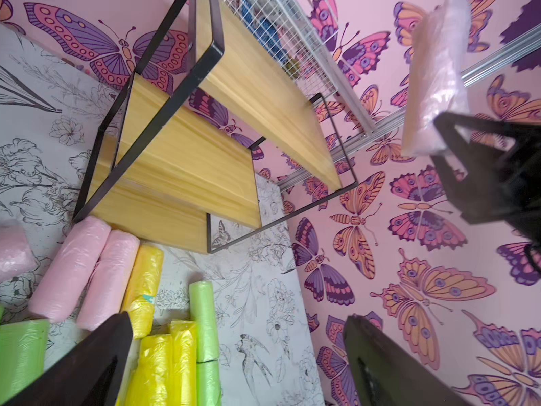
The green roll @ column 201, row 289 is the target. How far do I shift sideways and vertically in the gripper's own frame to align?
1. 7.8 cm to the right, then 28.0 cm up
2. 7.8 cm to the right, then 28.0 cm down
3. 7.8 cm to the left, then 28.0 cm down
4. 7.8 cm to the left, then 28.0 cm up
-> 3
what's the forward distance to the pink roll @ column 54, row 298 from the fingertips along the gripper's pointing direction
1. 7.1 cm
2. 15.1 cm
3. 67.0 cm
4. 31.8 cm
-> 2
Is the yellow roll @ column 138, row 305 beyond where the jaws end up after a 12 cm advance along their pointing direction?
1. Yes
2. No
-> 1
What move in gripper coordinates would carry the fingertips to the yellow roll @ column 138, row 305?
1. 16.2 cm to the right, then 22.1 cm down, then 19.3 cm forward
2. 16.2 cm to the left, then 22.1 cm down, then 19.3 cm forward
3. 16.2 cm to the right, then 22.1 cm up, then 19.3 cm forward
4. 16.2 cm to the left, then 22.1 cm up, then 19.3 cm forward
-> 2
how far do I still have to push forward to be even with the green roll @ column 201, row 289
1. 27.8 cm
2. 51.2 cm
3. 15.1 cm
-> 1
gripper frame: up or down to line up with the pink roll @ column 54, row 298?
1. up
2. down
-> 2
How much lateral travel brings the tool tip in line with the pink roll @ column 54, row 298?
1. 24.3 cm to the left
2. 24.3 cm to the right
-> 1
